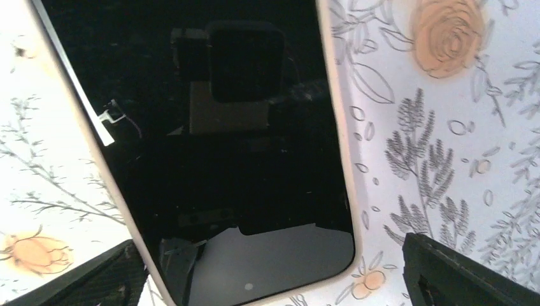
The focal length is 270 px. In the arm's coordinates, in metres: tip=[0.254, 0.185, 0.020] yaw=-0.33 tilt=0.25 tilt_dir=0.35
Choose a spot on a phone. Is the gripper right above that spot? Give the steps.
Phone: pixel (223, 167)
Going straight down, the gripper lands at: (272, 237)
Offset right in the picture: about -0.016 m
Offset up in the picture: about 0.029 m
Picture right, in the arm's axes = (cos(yaw), sin(yaw)) = (cos(-0.33), sin(-0.33)) = (0.946, -0.324)
Picture up, in the arm's axes = (-sin(yaw), cos(yaw)) = (0.324, 0.946)
Move = offset right * picture right + offset up * picture up = -0.016 * (0.946, -0.324) + 0.029 * (0.324, 0.946) = (-0.006, 0.033) m
Target = tip + move = (0.254, 0.185) + (-0.006, 0.033) = (0.248, 0.218) m
Length of the move = sqrt((-0.006)^2 + 0.033^2) = 0.034 m
Lined up (within 0.02 m)? 0.034 >= 0.02, so no
